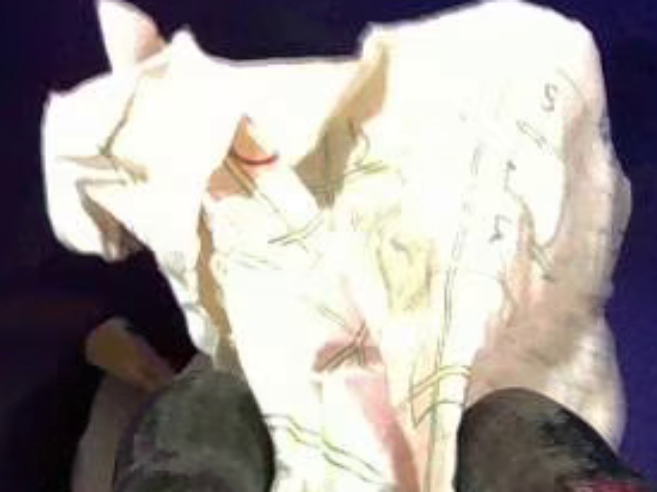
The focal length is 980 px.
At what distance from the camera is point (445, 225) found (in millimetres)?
110

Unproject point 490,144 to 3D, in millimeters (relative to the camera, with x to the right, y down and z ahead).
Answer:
(19, -12, 118)

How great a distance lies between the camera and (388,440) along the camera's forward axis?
0.09m

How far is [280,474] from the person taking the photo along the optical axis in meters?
0.08

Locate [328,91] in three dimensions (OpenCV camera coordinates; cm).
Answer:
(0.0, -1.9, 12.4)

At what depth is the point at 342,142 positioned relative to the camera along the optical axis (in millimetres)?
120

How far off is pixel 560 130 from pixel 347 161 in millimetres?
26

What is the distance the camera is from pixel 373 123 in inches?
4.78

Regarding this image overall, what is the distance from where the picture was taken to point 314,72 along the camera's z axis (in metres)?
0.13

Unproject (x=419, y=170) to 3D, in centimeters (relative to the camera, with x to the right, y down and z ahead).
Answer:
(1.0, -0.9, 11.6)

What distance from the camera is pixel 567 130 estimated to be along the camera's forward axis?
0.398ft

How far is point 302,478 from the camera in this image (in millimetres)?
83

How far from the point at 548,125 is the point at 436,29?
2.2cm

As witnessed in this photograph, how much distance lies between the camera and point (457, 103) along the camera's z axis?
123mm
